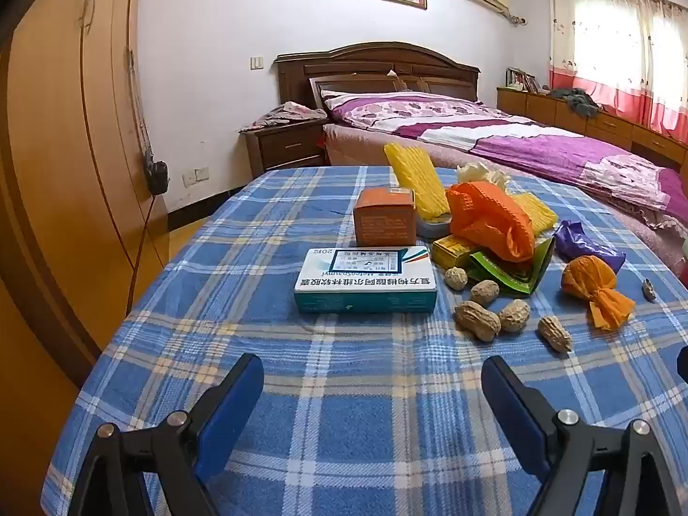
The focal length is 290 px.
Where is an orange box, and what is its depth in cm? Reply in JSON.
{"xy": [385, 217], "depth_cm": 20.4}
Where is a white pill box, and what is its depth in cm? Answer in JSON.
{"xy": [366, 279], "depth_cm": 18.5}
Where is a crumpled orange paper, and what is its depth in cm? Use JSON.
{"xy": [596, 286], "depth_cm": 17.8}
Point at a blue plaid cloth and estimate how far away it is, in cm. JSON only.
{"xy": [368, 390], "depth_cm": 14.2}
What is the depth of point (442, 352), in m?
0.160
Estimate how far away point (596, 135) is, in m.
2.054
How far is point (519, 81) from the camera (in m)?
2.643
